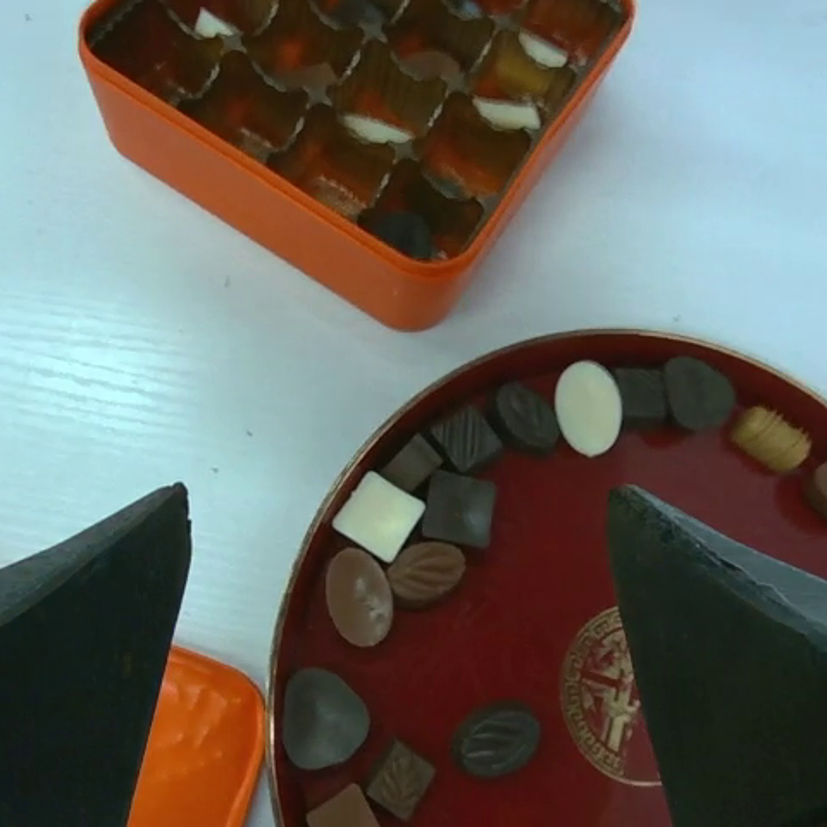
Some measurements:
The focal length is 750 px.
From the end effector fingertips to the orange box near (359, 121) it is 234mm.
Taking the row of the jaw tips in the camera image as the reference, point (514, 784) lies below it.
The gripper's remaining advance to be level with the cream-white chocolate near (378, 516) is 72mm.
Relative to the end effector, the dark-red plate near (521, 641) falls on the right.
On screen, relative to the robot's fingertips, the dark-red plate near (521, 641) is lower.
